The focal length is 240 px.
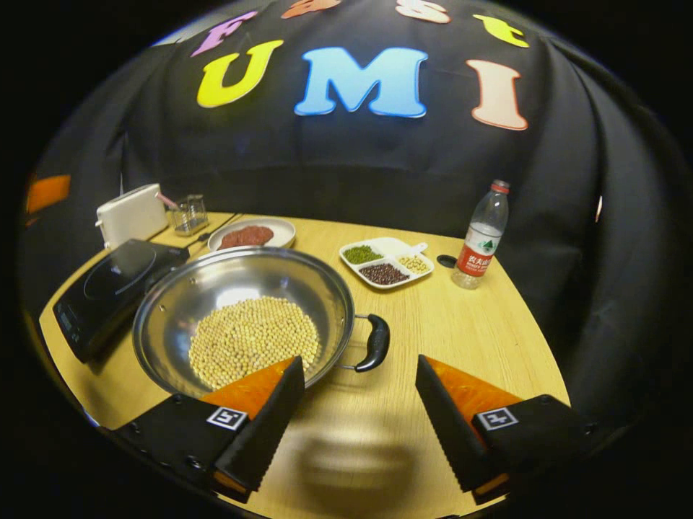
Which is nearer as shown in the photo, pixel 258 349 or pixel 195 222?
pixel 258 349

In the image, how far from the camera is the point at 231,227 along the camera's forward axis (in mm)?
546

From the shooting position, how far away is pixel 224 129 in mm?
573

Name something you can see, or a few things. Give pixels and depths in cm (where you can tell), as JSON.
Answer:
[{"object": "wire holder", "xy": [189, 214]}, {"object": "water bottle", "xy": [484, 234]}, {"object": "white toaster", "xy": [129, 215]}, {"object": "black induction cooktop", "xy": [115, 281]}, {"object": "wide steel pot", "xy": [245, 287], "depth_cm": 33.4}]

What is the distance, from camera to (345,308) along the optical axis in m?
0.249

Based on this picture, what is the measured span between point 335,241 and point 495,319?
40.7 cm

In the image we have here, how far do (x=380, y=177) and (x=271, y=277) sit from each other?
1.420 ft

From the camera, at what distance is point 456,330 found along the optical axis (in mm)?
304

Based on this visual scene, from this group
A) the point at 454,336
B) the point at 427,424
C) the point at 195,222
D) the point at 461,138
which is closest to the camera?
the point at 427,424

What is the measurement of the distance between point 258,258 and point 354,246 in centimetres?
22.6

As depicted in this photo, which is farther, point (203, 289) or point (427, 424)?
point (203, 289)

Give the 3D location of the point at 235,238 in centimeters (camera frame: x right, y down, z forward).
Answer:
(-26.0, -5.5, 49.9)

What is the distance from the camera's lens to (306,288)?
319mm

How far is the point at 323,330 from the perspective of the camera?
0.879 ft

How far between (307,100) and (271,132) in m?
0.150

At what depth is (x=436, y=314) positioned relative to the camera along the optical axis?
1.111 feet

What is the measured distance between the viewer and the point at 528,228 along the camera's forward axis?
1.706 ft

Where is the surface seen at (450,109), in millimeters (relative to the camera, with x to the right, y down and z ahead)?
(261, -450, 442)
